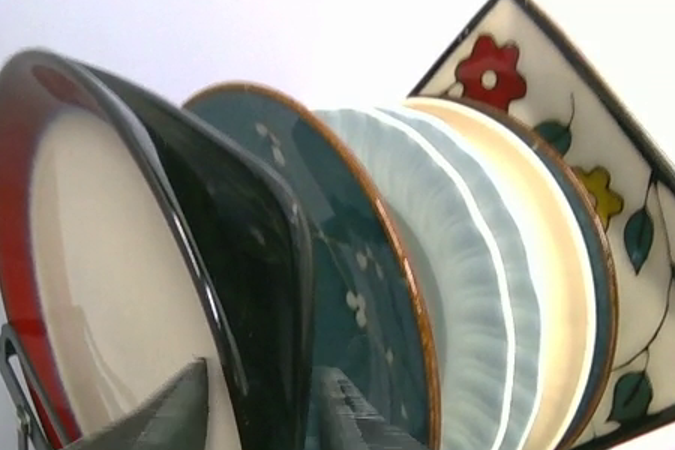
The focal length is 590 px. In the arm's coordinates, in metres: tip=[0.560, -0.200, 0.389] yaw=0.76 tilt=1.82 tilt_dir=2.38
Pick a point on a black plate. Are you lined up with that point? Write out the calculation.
Black plate: pixel (266, 275)
Going straight down, the gripper lands at: (262, 378)
Error right in the image ≈ -0.004 m
Error up in the image ≈ 0.000 m
Image right, in the arm's axes = (cos(yaw), sin(yaw)) = (cos(0.76), sin(0.76)) = (0.725, 0.689)
Image up, in the arm's axes = (-sin(yaw), cos(yaw)) = (-0.689, 0.725)
Move = error right * image right + error up * image up = -0.004 * (0.725, 0.689) + 0.000 * (-0.689, 0.725) = (-0.003, -0.003) m
New position = tip + move = (0.560, -0.200) + (-0.003, -0.003) = (0.557, -0.203) m
Length of the move = sqrt((-0.003)^2 + (-0.003)^2) = 0.004 m
Lined up (within 0.02 m)? 0.004 < 0.02, so yes
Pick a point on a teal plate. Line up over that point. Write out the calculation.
Teal plate: pixel (356, 305)
Going straight down, the gripper lands at: (262, 378)
Error right in the image ≈ 0.034 m
Error up in the image ≈ 0.060 m
Image right, in the arm's axes = (cos(yaw), sin(yaw)) = (cos(0.76), sin(0.76)) = (0.725, 0.689)
Image up, in the arm's axes = (-sin(yaw), cos(yaw)) = (-0.689, 0.725)
Move = error right * image right + error up * image up = 0.034 * (0.725, 0.689) + 0.060 * (-0.689, 0.725) = (-0.017, 0.067) m
New position = tip + move = (0.560, -0.200) + (-0.017, 0.067) = (0.543, -0.133) m
Length of the move = sqrt((-0.017)^2 + 0.067^2) = 0.069 m
Lined up before the move (within 0.02 m)? 0.069 >= 0.02, so no
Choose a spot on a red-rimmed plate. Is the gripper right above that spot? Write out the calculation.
Red-rimmed plate: pixel (101, 290)
Going straight down, the gripper lands at: (262, 378)
Error right in the image ≈ -0.063 m
Error up in the image ≈ 0.086 m
Image right, in the arm's axes = (cos(yaw), sin(yaw)) = (cos(0.76), sin(0.76)) = (0.725, 0.689)
Image up, in the arm's axes = (-sin(yaw), cos(yaw)) = (-0.689, 0.725)
Move = error right * image right + error up * image up = -0.063 * (0.725, 0.689) + 0.086 * (-0.689, 0.725) = (-0.105, 0.019) m
New position = tip + move = (0.560, -0.200) + (-0.105, 0.019) = (0.455, -0.181) m
Length of the move = sqrt((-0.105)^2 + 0.019^2) = 0.107 m
Lined up (within 0.02 m)? 0.107 >= 0.02, so no
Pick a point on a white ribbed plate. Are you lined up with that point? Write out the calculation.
White ribbed plate: pixel (476, 290)
Going straight down, the gripper lands at: (262, 378)
Error right in the image ≈ 0.077 m
Error up in the image ≈ 0.068 m
Image right, in the arm's axes = (cos(yaw), sin(yaw)) = (cos(0.76), sin(0.76)) = (0.725, 0.689)
Image up, in the arm's axes = (-sin(yaw), cos(yaw)) = (-0.689, 0.725)
Move = error right * image right + error up * image up = 0.077 * (0.725, 0.689) + 0.068 * (-0.689, 0.725) = (0.009, 0.102) m
New position = tip + move = (0.560, -0.200) + (0.009, 0.102) = (0.569, -0.098) m
Length of the move = sqrt(0.009^2 + 0.102^2) = 0.102 m
Lined up (within 0.02 m)? 0.102 >= 0.02, so no
